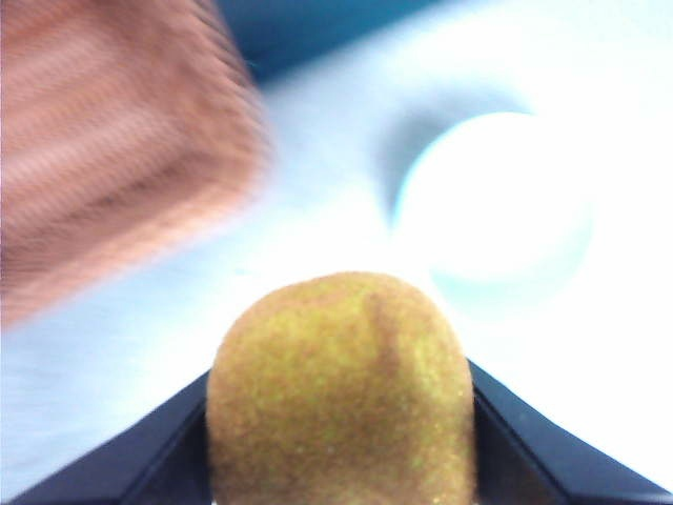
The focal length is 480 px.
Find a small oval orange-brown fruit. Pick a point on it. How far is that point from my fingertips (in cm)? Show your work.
Where the fingertips would meet: at (348, 367), depth ≈ 12.3 cm
Small oval orange-brown fruit: at (340, 384), depth ≈ 8.2 cm
Ahead = object depth − fingertip depth = 8.2 − 12.3 = -4.1 cm
Right of the fingertips ≈ -0.2 cm
Down from the fingertips ≈ -0.7 cm
Total distance = √(ahead² + right² + down²) = √((-4.1)² + (-0.2)² + (-0.7)²) = 4.2 cm
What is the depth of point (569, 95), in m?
0.32
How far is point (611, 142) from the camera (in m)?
0.33
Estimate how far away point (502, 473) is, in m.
0.09
